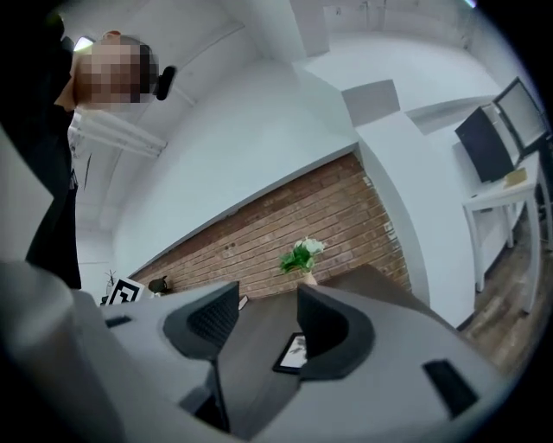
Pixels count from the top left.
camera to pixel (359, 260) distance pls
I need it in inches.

26.4 inches.

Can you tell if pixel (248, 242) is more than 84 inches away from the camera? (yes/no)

No.

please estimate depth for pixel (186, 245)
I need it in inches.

47.7 inches.

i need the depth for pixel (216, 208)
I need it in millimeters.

906 millimeters.

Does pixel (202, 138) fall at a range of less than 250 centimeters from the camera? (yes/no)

Yes.

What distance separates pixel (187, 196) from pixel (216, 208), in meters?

0.393 meters.

